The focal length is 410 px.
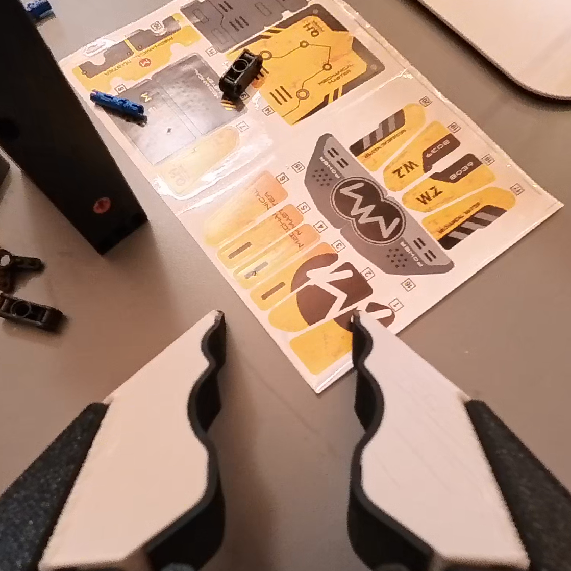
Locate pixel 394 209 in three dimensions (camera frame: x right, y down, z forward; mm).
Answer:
(45, -29, 176)

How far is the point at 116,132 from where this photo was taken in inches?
7.66

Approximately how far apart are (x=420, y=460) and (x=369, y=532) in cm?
1.7

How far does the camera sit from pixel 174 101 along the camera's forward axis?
0.661 feet

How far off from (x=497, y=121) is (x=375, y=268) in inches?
3.60

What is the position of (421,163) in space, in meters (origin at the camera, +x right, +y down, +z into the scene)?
(0.059, -0.049, 0.186)

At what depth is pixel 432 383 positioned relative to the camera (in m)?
0.10

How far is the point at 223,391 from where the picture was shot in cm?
14.5

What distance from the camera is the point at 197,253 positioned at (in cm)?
16.9

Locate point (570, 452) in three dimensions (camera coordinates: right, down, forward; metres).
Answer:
(0.100, 0.059, 0.133)

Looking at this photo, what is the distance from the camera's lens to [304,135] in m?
0.19

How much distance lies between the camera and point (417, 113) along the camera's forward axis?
197 mm

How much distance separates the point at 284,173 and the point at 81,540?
15.5 cm

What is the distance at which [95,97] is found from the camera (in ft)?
0.65

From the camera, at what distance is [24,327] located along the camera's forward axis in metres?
0.16
